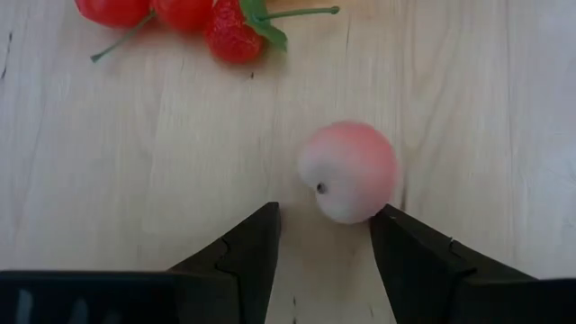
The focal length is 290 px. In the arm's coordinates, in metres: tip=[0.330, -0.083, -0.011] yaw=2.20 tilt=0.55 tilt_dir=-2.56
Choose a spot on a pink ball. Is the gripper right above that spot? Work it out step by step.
Pink ball: pixel (346, 161)
Where the gripper would land: (317, 215)
Error right in the image ≈ 0.006 m
Error up in the image ≈ 0.015 m
Image right, in the arm's axes = (cos(yaw), sin(yaw)) = (cos(2.20), sin(2.20)) = (-0.589, 0.808)
Image up, in the arm's axes = (-sin(yaw), cos(yaw)) = (-0.808, -0.589)
Move = error right · image right + error up · image up = 0.006 · (-0.589, 0.808) + 0.015 · (-0.808, -0.589) = (-0.016, -0.004) m
Target = tip + move = (0.330, -0.083) + (-0.016, -0.004) = (0.314, -0.087) m
Length of the move = √((-0.016)² + (-0.004)²) = 0.016 m
Lined up (within 0.02 m)? 0.016 < 0.02, so yes
